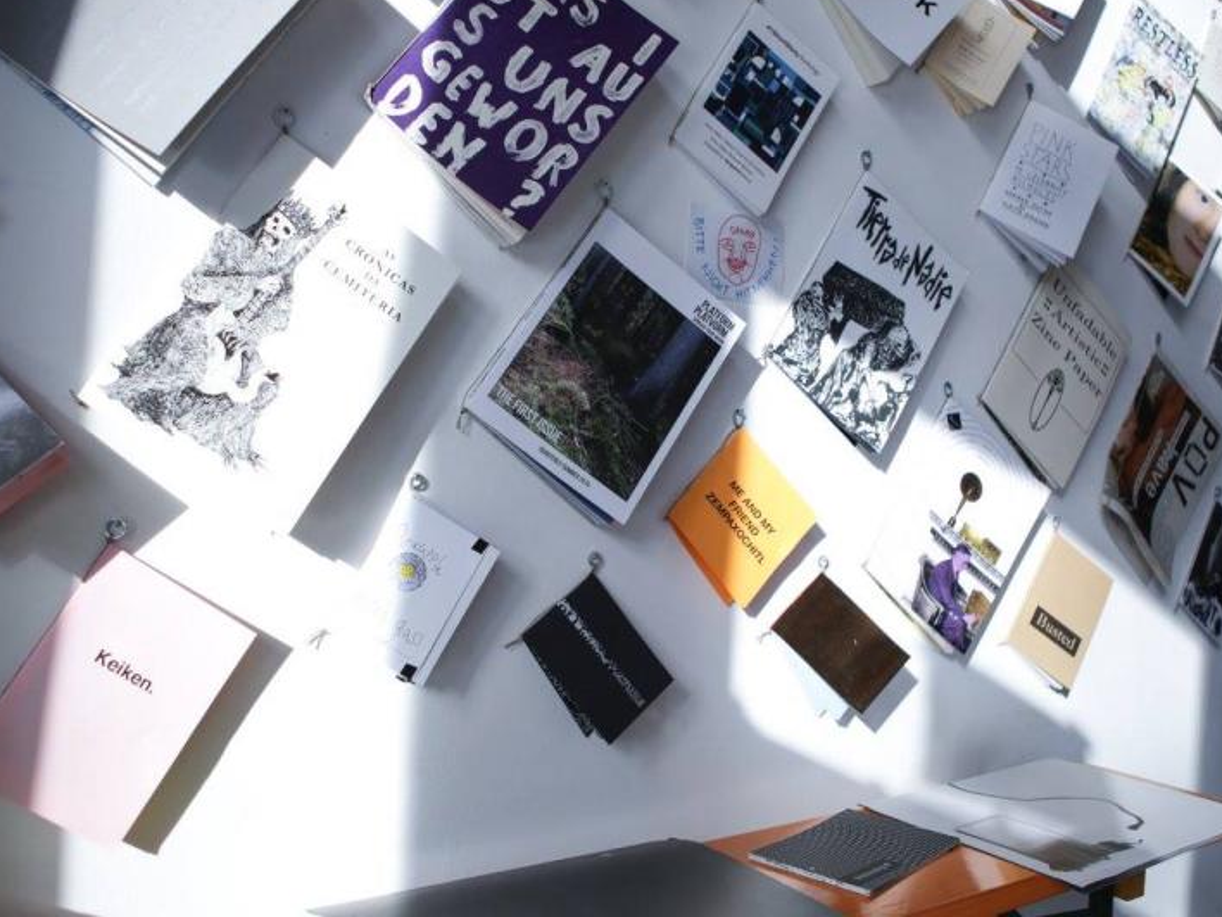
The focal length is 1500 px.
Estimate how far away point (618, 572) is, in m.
1.28
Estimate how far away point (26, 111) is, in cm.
102.0
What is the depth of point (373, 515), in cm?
115.7
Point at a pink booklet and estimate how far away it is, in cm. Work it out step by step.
Location: (106, 701)
Opposite edges: (19, 802), (192, 594)
Apparent size = sqrt((192 - 19)^2 + (802 - 594)^2) = 271 px
Physical size ≈ 18.4 cm
Distance from the camera = focal length * physical size / apparent size = 1500 * 18.4 / 271 = 101.8 cm
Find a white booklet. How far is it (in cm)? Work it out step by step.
Location: (263, 344)
Opposite edges: (135, 465), (394, 220)
Apparent size = sqrt((394 - 135)^2 + (465 - 220)^2) = 357 px
Physical size ≈ 25.9 cm
Distance from the camera = focal length * physical size / apparent size = 1500 * 25.9 / 357 = 108.8 cm
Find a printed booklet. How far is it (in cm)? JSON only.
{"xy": [518, 78], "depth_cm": 120.0}
